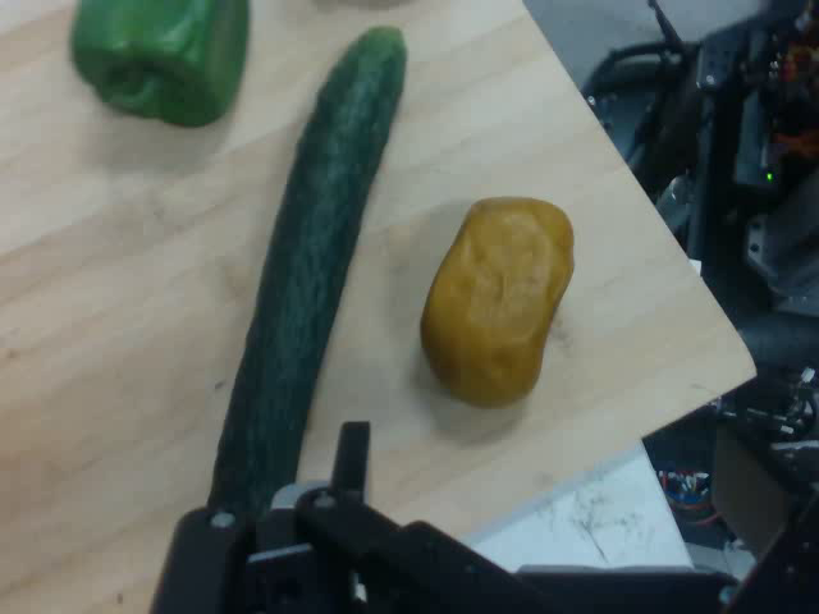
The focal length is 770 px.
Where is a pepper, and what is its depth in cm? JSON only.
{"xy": [160, 51], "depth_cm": 32.9}
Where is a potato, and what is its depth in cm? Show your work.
Position in the image: (499, 299)
Opposite edges: (461, 400), (528, 198)
Apparent size = sqrt((528 - 461)^2 + (400 - 198)^2) = 213 px
Physical size ≈ 9.0 cm
Distance = focal length * physical size / apparent size = 770 * 9.0 / 213 = 32.5 cm
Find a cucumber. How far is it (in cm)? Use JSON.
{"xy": [314, 255], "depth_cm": 32.4}
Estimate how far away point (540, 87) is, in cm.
39.1
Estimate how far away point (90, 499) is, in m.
0.34
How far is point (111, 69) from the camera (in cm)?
33.5
